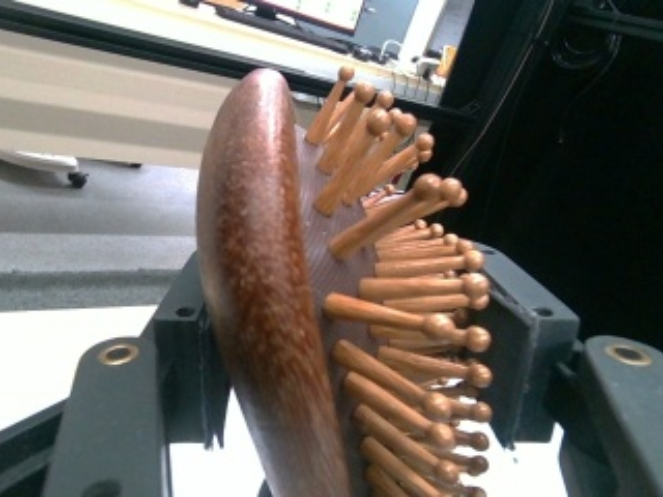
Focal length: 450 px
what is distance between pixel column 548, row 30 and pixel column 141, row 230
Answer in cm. It comes to 135 centimeters.
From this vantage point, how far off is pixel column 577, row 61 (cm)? The camera is 125 centimeters from pixel column 577, row 61.
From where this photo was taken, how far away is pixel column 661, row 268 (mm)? The camera is 1138 millimeters from pixel column 661, row 268.
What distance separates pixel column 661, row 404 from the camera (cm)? Its depth is about 6 centimeters.
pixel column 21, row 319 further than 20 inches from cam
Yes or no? No
